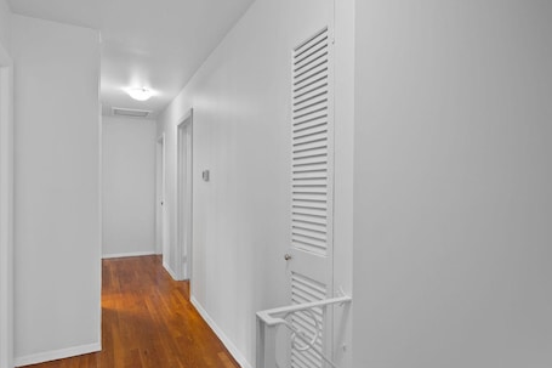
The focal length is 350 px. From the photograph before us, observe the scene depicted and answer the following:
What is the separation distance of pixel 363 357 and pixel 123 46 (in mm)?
3186

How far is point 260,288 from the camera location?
2.31m

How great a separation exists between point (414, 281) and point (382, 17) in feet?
3.89

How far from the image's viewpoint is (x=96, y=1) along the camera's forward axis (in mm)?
2426

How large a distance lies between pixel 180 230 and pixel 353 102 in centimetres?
374

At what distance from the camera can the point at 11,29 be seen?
8.27ft

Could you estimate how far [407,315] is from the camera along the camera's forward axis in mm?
1631

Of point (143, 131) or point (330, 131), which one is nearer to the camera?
point (330, 131)

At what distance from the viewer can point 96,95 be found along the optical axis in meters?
2.80

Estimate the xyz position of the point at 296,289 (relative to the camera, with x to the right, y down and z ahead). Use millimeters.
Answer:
(109, 568, 1897)

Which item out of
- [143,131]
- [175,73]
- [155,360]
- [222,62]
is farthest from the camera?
[143,131]

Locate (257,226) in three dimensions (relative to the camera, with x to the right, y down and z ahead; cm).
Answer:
(-12, 29, 236)

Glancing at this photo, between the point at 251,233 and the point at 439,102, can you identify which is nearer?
the point at 439,102

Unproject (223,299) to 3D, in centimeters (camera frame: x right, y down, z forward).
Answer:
(-44, 96, 292)

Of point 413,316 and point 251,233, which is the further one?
point 251,233

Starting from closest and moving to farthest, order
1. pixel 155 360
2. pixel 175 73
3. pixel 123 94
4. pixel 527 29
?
pixel 527 29 < pixel 155 360 < pixel 175 73 < pixel 123 94

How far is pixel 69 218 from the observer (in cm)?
270

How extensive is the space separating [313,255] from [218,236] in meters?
1.51

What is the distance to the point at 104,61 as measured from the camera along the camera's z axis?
11.8ft

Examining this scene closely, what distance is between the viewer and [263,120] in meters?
2.27

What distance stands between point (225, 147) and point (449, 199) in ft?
5.83

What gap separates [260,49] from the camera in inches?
92.0

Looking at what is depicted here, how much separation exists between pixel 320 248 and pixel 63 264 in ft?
6.93
